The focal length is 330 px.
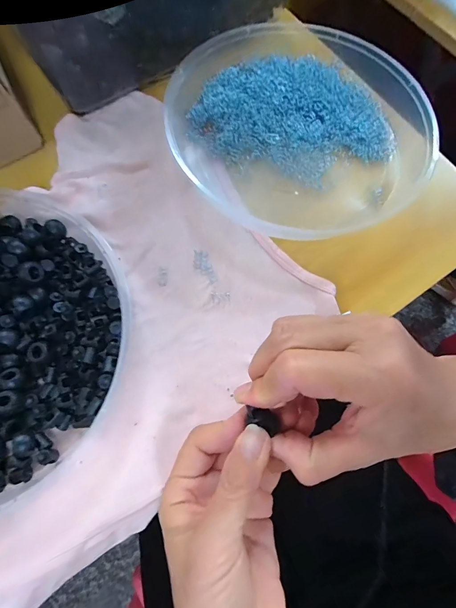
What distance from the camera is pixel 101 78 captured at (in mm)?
300

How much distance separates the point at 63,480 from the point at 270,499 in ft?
0.481

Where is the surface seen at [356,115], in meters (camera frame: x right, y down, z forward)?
(0.123, -0.181, 0.315)

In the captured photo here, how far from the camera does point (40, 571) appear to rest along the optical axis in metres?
0.219

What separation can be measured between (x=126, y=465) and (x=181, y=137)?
0.913 feet

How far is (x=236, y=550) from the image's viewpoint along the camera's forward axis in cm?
16.2

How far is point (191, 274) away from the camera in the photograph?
0.916 ft

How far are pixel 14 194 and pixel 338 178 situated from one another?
0.281m

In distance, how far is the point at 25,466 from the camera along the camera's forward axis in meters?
0.229

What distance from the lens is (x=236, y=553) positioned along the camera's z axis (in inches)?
6.38

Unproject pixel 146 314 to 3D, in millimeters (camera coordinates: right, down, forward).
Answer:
(-66, 9, 267)

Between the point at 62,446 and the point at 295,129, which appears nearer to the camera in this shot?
the point at 62,446

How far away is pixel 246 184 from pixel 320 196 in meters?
0.069

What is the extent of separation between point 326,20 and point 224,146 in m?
0.604

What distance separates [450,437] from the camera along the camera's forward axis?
17.0cm

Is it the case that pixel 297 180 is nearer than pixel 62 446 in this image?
No

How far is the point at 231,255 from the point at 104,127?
0.183 metres

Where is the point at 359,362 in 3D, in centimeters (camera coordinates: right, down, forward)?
(5.8, 2.6, 14.5)

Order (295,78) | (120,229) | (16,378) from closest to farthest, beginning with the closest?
(16,378) → (120,229) → (295,78)

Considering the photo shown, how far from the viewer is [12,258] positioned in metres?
0.250

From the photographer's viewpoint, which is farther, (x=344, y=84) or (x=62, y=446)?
(x=344, y=84)

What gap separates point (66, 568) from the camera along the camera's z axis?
22.2cm

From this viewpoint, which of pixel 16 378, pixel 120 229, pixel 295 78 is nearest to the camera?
pixel 16 378
